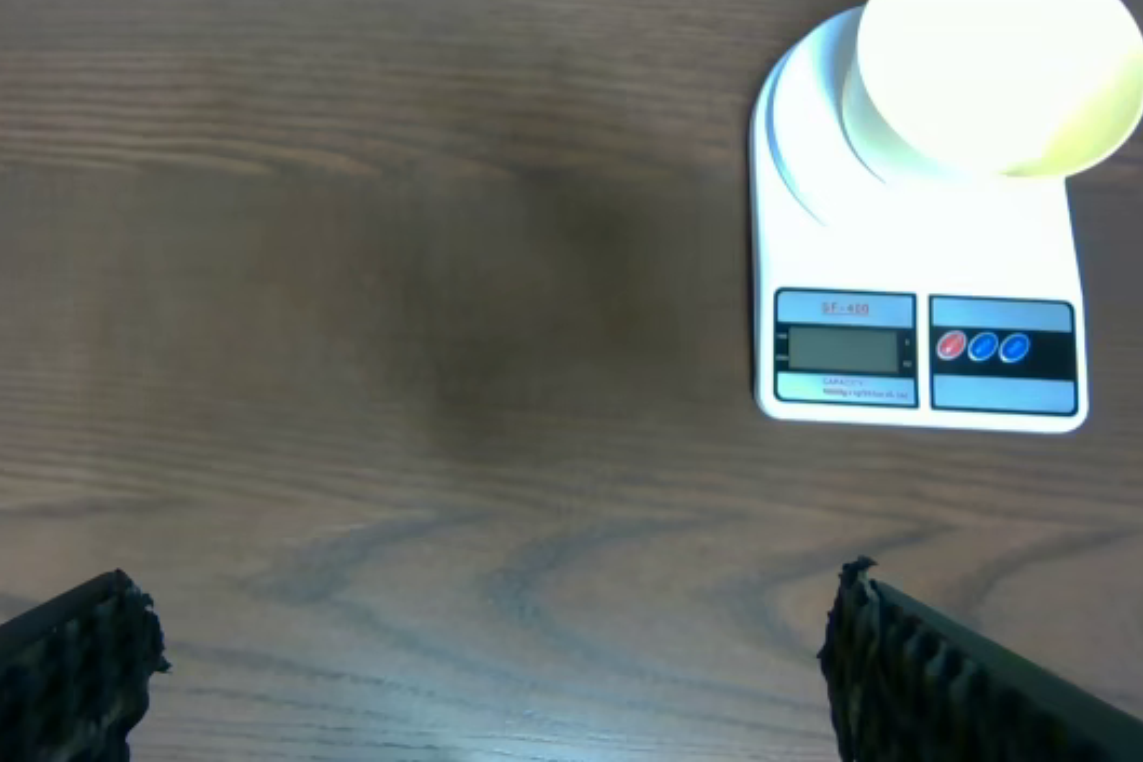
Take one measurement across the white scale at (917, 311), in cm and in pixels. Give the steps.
Actual span ≈ 15.2 cm
Opposite edges: (755, 223), (1068, 218)
Apparent span = sqrt((1068 - 755)^2 + (223 - 218)^2) = 313 px
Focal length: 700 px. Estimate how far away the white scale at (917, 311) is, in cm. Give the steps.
Distance from the camera = focal length * actual span / apparent span = 700 * 15.2 / 313 = 34.0 cm
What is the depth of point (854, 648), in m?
0.089
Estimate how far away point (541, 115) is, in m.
0.390
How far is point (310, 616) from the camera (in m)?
0.327
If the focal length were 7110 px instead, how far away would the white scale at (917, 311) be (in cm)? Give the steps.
Distance from the camera = focal length * actual span / apparent span = 7110 * 15.2 / 313 = 345.3 cm
